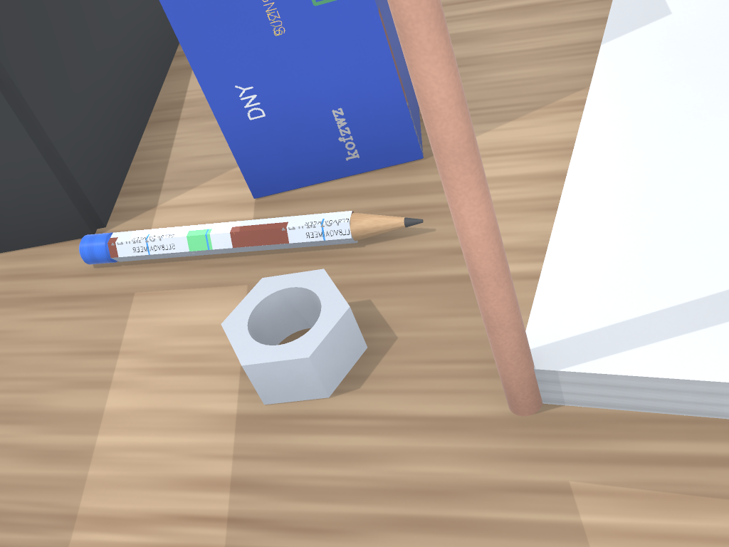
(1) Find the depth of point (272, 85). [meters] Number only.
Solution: 0.293
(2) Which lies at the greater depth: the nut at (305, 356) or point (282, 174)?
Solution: point (282, 174)
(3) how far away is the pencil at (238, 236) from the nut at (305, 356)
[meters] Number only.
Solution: 0.071
